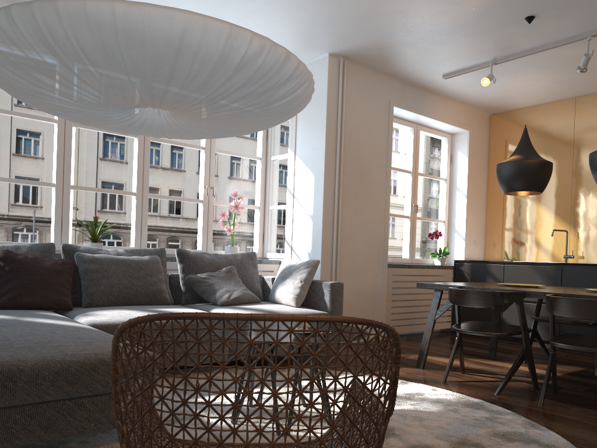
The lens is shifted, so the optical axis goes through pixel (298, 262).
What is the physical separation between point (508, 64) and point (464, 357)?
285 cm

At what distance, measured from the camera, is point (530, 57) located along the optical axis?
4.81 m

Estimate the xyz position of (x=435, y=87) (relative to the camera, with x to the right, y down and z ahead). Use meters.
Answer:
(1.52, -1.95, 5.72)

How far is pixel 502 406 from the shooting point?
3.07 m

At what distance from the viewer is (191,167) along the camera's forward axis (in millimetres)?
53257

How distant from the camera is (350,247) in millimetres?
5155

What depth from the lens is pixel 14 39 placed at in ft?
5.81

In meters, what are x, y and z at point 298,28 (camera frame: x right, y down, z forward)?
(0.00, -1.99, 4.38)

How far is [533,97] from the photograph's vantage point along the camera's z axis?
19.5 ft

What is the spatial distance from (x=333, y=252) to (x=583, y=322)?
2.20m

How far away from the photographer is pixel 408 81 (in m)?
5.59

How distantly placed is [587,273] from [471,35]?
254 cm

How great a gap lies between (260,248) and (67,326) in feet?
10.1

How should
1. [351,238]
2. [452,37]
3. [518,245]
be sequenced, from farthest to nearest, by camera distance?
[518,245] → [351,238] → [452,37]

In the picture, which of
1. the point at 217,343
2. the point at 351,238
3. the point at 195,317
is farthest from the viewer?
the point at 351,238

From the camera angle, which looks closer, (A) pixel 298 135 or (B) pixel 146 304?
(B) pixel 146 304

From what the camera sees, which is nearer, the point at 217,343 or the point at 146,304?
the point at 217,343

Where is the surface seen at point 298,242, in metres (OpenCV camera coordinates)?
(0.00, -0.20, 5.17)

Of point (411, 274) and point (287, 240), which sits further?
point (411, 274)

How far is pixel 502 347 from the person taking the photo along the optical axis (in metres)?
5.26

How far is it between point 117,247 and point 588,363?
14.1ft

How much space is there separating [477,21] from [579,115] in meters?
2.45

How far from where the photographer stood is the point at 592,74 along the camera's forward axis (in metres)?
5.17
